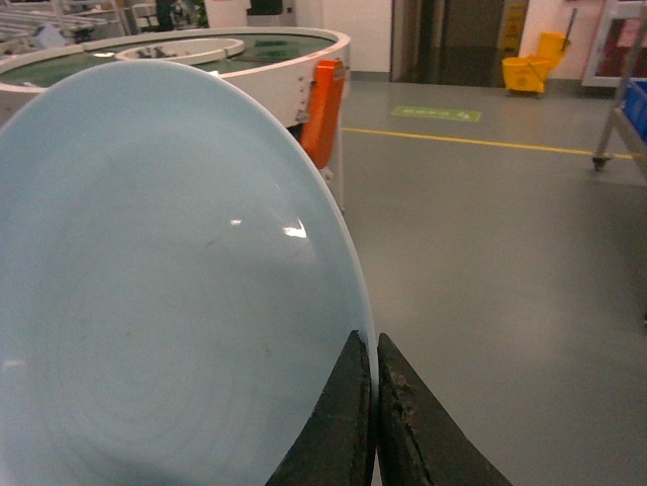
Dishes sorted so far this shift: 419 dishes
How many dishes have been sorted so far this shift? 419 dishes
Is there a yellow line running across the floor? Yes, there is.
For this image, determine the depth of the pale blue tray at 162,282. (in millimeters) From where the picture was taken, the pale blue tray at 162,282 is about 135 mm away.
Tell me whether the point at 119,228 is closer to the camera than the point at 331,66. yes
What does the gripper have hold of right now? It is holding the edge of a smooth, pale blue-white plate or bowl.
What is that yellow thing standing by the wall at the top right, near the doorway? A mop bucket
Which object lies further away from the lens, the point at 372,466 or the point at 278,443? Checking the point at 372,466 against the point at 278,443, the farther from the camera turns out to be the point at 278,443.
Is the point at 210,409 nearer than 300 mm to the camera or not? yes
